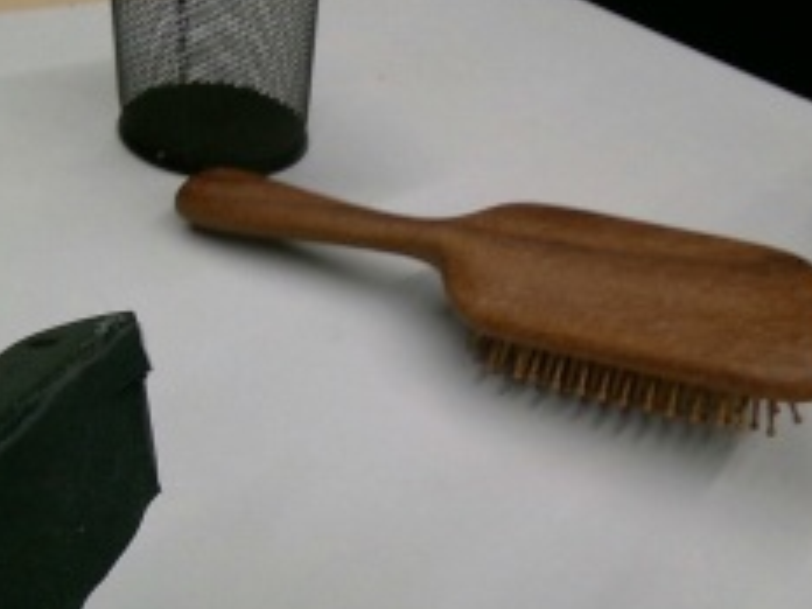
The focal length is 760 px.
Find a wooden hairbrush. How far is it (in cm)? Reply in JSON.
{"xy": [677, 323], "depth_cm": 24.0}
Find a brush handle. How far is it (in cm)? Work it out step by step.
Location: (232, 201)
Endpoints: (180, 193), (443, 233)
Apparent size = √((443 - 180)² + (233 - 193)²) = 266 px
Real size ≈ 10.0 cm
Distance from the camera = focal length × real size / apparent size = 760 × 10.0 / 266 = 28.6 cm
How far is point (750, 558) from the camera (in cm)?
22.9
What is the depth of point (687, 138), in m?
0.464
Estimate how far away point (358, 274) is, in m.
0.294
